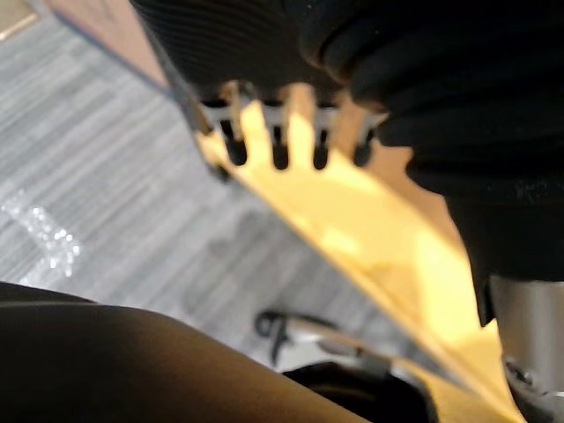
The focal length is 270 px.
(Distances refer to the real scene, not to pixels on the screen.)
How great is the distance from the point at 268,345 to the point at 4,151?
80.0 cm

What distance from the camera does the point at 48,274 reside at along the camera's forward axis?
56.6cm

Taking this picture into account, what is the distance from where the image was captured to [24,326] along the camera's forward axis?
90 mm

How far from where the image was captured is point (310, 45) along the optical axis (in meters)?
0.074

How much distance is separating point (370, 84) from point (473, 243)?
0.068 meters

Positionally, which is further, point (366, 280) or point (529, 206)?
point (366, 280)

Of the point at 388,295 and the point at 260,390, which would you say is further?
the point at 388,295

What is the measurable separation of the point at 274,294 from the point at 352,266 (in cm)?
22.9

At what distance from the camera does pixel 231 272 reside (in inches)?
23.16

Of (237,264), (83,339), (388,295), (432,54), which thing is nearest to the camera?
(432,54)

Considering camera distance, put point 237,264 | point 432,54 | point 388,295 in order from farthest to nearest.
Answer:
point 237,264 > point 388,295 > point 432,54

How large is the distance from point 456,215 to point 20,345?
0.494ft

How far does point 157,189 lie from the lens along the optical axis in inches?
24.63

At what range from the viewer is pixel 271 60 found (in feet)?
0.256

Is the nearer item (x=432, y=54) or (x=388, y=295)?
(x=432, y=54)

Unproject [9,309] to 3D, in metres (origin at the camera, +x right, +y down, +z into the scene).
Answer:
(-0.101, 0.033, 0.095)

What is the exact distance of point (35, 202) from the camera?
0.615m

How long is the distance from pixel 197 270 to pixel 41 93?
25.85 inches

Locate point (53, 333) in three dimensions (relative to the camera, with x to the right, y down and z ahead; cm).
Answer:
(-8.2, 4.0, 9.2)

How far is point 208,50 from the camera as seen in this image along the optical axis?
0.073 metres

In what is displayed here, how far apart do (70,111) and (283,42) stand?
0.879 m

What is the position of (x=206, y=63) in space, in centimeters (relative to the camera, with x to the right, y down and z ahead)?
(-2.5, -4.6, 7.9)

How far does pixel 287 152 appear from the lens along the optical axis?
16.9 centimetres
